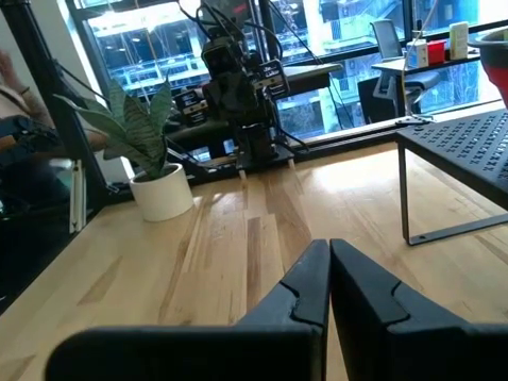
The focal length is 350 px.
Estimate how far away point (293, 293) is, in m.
0.069
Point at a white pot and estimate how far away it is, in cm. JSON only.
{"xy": [164, 200], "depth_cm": 59.8}
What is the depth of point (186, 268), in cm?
44.7
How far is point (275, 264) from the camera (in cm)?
42.0
